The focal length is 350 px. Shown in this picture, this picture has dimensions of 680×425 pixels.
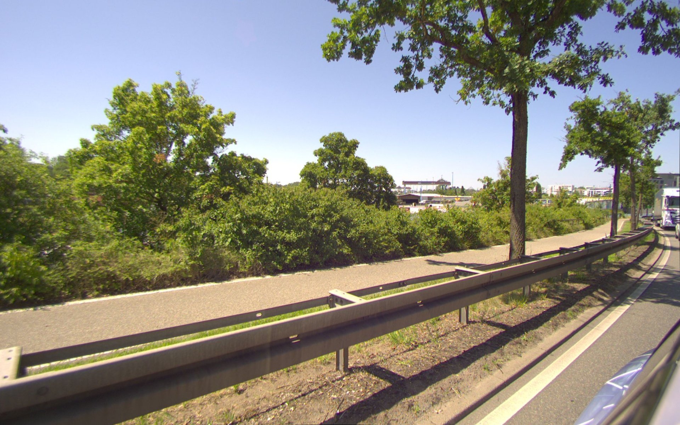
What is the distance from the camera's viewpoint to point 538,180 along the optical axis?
22543 mm

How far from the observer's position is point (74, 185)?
557cm

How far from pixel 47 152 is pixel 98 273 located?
113 inches

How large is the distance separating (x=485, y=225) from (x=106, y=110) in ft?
41.1

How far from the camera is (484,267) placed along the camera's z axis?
771 centimetres

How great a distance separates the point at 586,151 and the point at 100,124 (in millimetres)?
17424

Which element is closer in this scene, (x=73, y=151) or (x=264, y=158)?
(x=73, y=151)

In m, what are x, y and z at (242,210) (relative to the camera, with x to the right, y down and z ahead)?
(-1.73, 0.05, 6.56)

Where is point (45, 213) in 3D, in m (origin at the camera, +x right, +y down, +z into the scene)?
(-4.40, 0.08, 5.33)

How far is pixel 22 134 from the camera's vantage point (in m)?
5.73

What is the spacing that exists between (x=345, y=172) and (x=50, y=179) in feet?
37.6

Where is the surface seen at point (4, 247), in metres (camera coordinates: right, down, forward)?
(-4.06, 0.47, 4.32)

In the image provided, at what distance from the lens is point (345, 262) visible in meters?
7.76

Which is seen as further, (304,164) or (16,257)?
(304,164)

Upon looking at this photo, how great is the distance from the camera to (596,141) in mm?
14695

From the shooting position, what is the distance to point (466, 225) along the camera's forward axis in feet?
37.7

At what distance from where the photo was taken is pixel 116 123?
28.4 feet

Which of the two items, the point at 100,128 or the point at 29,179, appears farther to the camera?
the point at 100,128

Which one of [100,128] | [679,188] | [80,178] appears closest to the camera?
[80,178]

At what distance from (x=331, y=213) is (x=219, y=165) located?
9.56 ft

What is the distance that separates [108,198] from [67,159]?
2.47 m

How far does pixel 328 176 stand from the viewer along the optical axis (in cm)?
1521

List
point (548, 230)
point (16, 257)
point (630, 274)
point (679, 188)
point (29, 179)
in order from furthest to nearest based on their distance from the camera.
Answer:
1. point (679, 188)
2. point (548, 230)
3. point (630, 274)
4. point (29, 179)
5. point (16, 257)
